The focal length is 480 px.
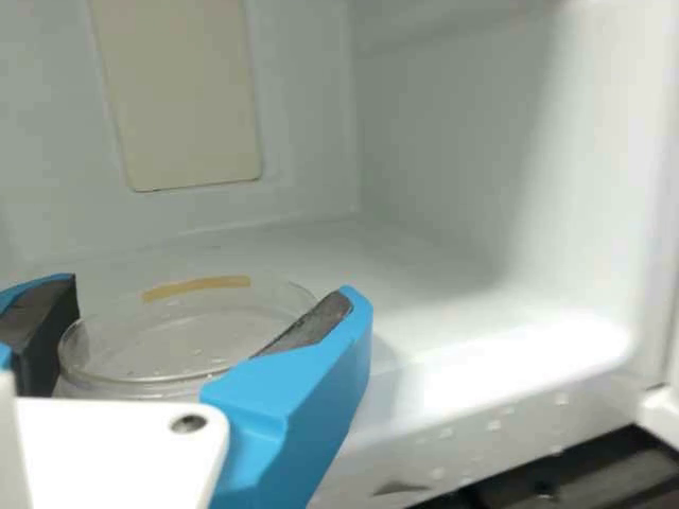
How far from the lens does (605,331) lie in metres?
0.192

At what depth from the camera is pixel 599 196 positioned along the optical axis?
0.615 ft

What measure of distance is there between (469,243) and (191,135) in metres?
0.213

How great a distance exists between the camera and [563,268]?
210 millimetres

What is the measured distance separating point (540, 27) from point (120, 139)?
27.5 centimetres

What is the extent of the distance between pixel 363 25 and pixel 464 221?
6.66 inches

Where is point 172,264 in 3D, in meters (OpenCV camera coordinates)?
(-0.114, 0.007, 0.327)

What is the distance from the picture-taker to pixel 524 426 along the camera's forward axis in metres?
0.175

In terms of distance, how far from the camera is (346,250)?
1.065ft

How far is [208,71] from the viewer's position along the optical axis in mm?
339

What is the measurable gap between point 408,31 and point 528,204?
144 millimetres

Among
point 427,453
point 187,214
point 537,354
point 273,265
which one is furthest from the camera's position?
point 187,214

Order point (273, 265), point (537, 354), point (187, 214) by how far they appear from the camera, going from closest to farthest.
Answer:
point (537, 354)
point (273, 265)
point (187, 214)

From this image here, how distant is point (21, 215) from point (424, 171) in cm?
28.2

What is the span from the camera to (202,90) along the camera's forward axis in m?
0.342

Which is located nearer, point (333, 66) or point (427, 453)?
point (427, 453)

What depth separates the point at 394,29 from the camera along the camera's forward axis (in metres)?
0.314

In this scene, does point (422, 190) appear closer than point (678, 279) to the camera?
No

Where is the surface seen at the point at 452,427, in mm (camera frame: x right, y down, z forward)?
(38, 59, 163)

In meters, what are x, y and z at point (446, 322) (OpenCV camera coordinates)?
(0.049, 0.032, 0.218)

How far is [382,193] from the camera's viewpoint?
1.212 feet

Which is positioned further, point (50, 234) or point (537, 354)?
point (50, 234)

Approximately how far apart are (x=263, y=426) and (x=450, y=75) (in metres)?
0.245
